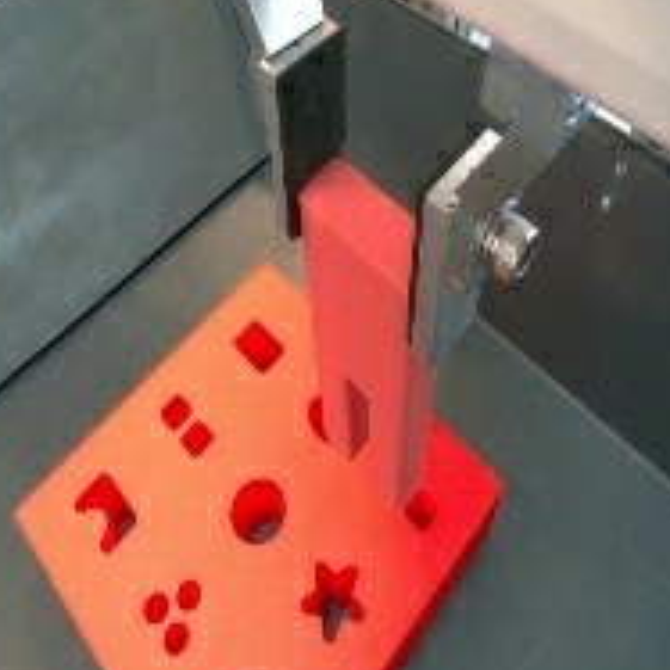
<question>Tell me how far it is between the bar at (370, 338) and the surface at (370, 34). (in millimetres) Answer in JSON.</question>
<answer>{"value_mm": 339}</answer>
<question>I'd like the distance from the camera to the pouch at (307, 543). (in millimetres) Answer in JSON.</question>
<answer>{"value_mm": null}</answer>
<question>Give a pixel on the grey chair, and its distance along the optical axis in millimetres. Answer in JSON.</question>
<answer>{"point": null, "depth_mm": null}</answer>
